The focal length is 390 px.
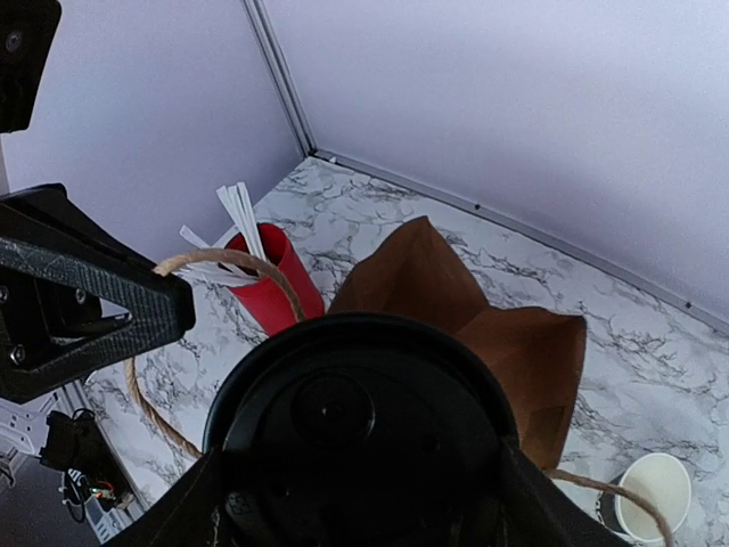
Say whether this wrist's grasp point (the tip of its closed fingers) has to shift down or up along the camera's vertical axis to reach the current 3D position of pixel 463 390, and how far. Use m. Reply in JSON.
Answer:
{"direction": "up", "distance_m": 0.024}

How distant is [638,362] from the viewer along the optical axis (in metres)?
0.434

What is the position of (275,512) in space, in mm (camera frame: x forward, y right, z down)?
(81, -19, 58)

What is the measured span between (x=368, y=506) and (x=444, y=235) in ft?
1.953

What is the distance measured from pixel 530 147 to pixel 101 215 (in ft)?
2.363

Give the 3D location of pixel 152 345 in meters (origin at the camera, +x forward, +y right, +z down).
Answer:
(0.103, -0.059, 0.022)

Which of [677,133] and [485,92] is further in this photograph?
[485,92]

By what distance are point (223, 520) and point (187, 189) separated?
748 millimetres

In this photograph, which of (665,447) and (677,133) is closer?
(677,133)

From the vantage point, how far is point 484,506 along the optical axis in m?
0.079

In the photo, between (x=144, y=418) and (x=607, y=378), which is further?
(x=144, y=418)

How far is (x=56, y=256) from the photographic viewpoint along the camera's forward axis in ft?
0.290

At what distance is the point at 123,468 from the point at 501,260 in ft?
2.300

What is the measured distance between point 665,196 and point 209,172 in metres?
0.797

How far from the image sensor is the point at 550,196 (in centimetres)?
55.4

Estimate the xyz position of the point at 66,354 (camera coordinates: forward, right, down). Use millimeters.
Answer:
(97, -90, 26)

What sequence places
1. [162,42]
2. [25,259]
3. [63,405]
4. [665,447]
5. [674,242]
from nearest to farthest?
[25,259] → [665,447] → [674,242] → [162,42] → [63,405]

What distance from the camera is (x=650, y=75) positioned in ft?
1.029

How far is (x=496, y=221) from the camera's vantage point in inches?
25.23

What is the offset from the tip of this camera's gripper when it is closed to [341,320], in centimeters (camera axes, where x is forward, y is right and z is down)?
(0.3, -0.5, -3.9)

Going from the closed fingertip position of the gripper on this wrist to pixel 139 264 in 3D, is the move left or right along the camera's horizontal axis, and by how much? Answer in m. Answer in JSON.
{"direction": "left", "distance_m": 0.064}

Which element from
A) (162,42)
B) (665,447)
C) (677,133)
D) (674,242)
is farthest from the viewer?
(162,42)

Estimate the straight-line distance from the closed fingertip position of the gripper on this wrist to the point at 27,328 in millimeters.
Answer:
114

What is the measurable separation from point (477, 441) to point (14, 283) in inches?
5.63

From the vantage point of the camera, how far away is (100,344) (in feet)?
0.326

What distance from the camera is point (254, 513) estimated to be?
0.266 feet

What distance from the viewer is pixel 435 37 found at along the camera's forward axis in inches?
18.93
